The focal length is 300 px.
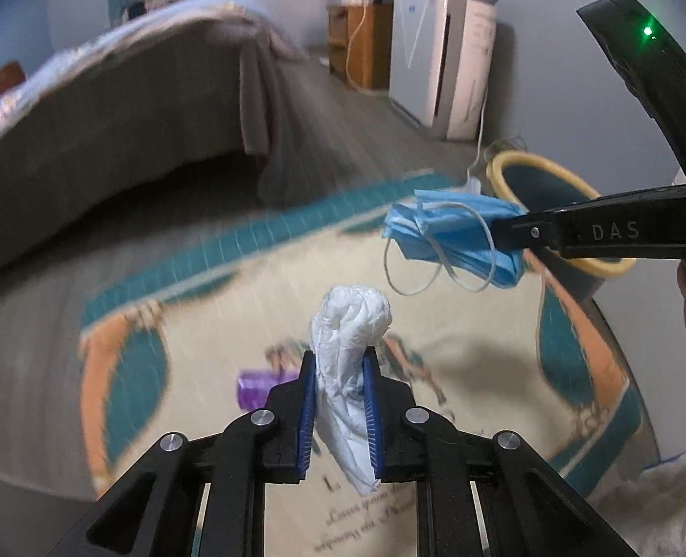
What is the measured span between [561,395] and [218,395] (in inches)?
11.58

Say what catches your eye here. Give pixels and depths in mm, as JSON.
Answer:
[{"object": "mask", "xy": [448, 238], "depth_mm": 156}, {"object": "mat", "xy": [204, 324], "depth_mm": 255}, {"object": "crumpled white tissue", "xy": [348, 334], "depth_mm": 106}]

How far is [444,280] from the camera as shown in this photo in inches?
11.22

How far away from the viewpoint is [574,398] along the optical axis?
194mm

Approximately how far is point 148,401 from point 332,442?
0.666ft

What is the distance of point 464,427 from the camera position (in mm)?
199

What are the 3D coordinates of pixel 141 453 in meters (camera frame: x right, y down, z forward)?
(-0.165, 0.142, 0.174)

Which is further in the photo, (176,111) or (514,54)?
(514,54)

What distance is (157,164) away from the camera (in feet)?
1.930

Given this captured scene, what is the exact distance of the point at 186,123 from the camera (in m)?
0.543

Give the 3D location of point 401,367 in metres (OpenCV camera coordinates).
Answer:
(0.048, 0.072, 0.235)

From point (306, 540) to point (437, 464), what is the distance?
17.3 centimetres

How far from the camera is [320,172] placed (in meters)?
0.822

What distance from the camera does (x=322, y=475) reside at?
0.595ft

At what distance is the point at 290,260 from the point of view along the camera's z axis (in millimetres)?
297

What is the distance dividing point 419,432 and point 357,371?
40mm

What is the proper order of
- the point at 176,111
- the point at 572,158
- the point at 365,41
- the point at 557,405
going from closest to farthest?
the point at 557,405 → the point at 176,111 → the point at 572,158 → the point at 365,41
